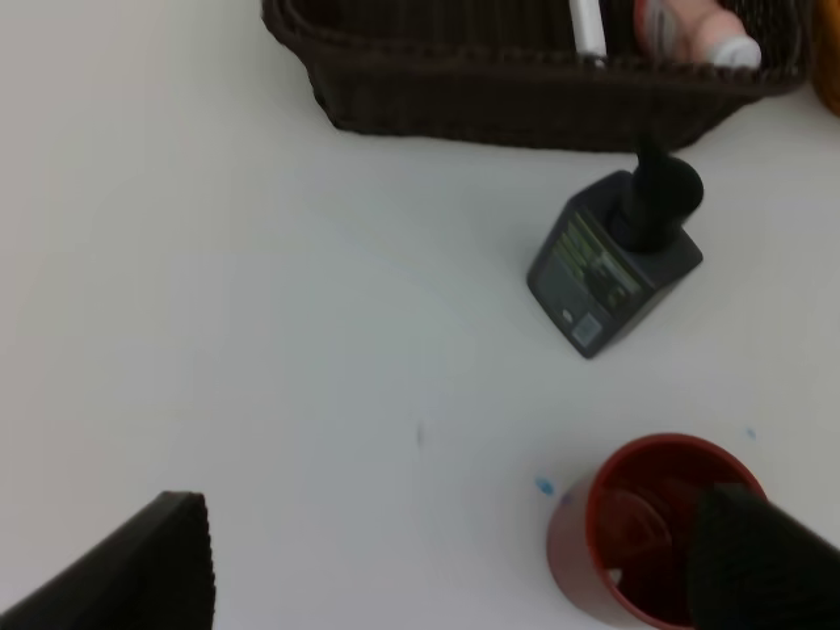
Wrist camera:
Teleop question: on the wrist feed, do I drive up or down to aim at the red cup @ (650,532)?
down

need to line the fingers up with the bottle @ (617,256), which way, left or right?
right

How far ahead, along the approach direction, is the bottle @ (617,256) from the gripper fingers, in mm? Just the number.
235

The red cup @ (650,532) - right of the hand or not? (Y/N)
Y

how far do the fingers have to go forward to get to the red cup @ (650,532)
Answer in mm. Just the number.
226

